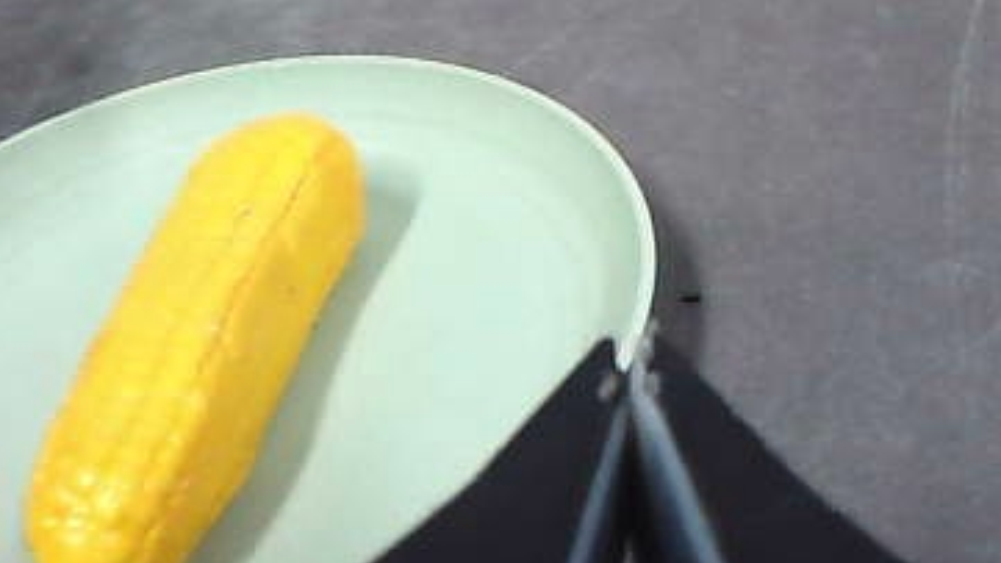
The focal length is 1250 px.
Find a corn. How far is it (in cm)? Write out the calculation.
Position in the image: (151, 447)
Opposite edges: (105, 318), (278, 401)
Apparent span = sqrt((278 - 105)^2 + (401 - 318)^2) = 192 px
Physical span: about 3.9 cm
Depth = focal length * physical span / apparent span = 1250 * 3.9 / 192 = 25.4 cm
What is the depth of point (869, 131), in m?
0.362
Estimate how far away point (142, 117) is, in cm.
35.8
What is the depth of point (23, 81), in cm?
41.9
